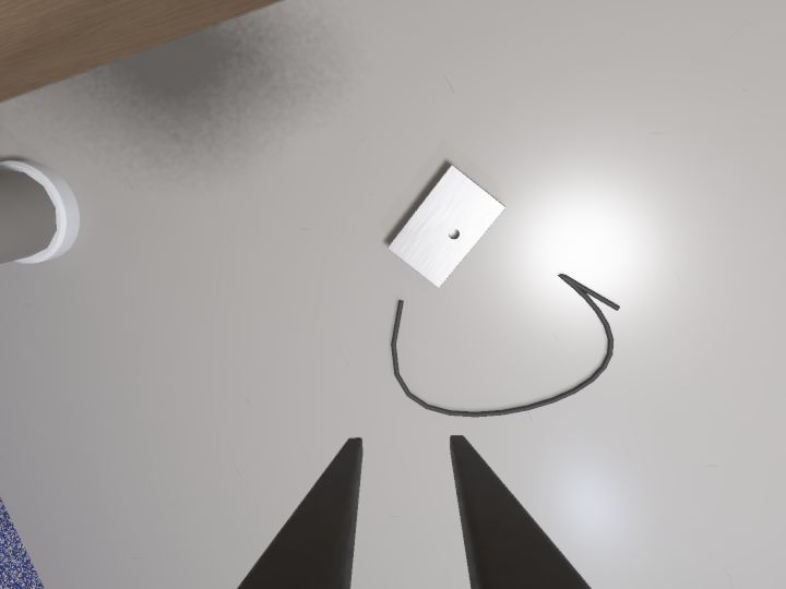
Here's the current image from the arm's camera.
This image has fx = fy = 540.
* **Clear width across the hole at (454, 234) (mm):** 9 mm
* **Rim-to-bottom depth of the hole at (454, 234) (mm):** 10 mm
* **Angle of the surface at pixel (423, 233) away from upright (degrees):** 90 degrees
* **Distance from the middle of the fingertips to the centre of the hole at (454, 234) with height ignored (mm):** 5 mm
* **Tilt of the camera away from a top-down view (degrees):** 16 degrees
